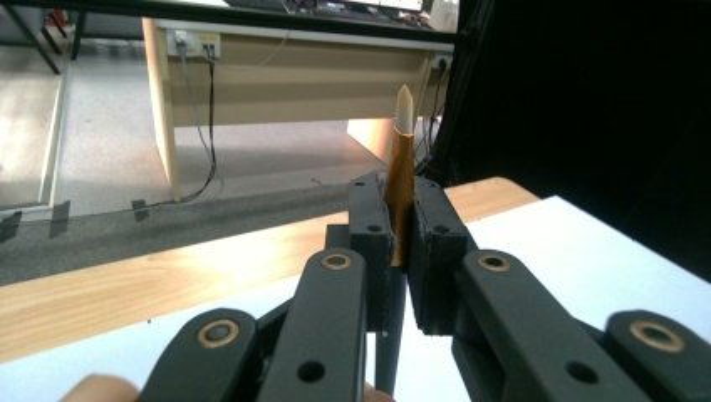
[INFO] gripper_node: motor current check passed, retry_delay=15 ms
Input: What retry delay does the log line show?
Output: The log line shows a retry delay of 15 ms.
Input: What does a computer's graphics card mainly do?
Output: It mainly processes and renders the images shown on the screen.
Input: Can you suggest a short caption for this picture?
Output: Black gripper holding a pointed object
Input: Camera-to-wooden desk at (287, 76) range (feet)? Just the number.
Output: 4.8
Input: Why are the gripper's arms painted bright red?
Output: The gripper's arms aren't red; they are black or dark grey.
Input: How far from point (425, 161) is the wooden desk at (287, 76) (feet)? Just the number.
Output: 2.3
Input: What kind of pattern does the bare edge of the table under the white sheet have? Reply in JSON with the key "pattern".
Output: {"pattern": "wood grain"}
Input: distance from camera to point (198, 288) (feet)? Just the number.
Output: 1.1
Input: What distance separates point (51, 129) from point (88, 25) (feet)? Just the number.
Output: 4.7
